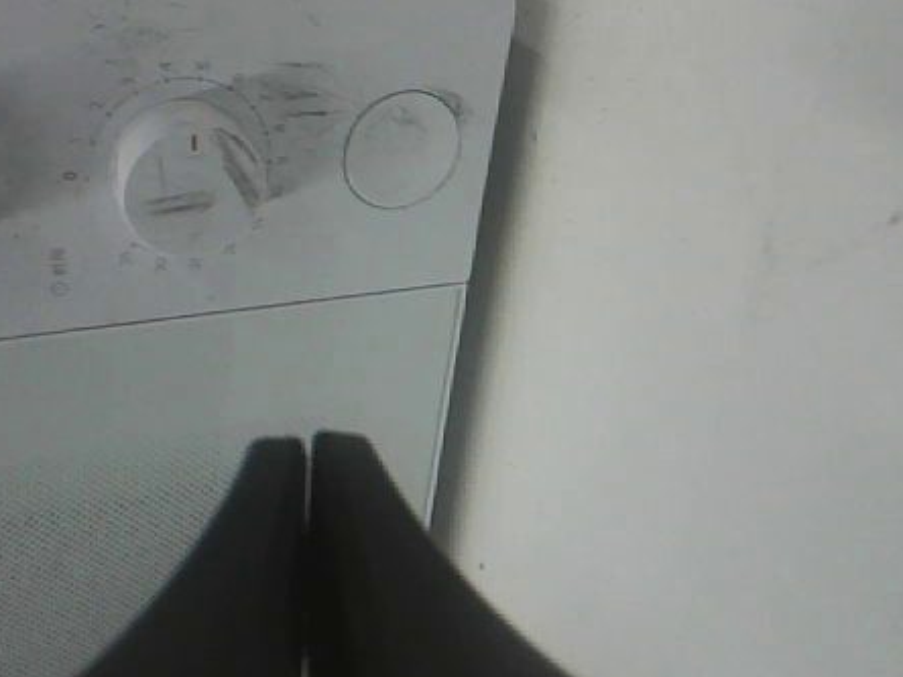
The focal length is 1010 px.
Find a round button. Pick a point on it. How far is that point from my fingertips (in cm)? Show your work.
Where the fingertips would meet: at (303, 509), depth ≈ 12.0 cm
Round button: at (403, 145), depth ≈ 28.1 cm
Ahead = object depth - fingertip depth = 28.1 - 12.0 = 16.1 cm
Right of the fingertips ≈ 2.8 cm
Down from the fingertips ≈ -5.9 cm
Straight-line distance = √(ahead² + right² + down²) = √(16.1² + 2.8² + (-5.9)²) = 17.4 cm
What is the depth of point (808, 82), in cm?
20.2
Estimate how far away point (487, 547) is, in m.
0.344
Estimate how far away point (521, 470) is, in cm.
31.9
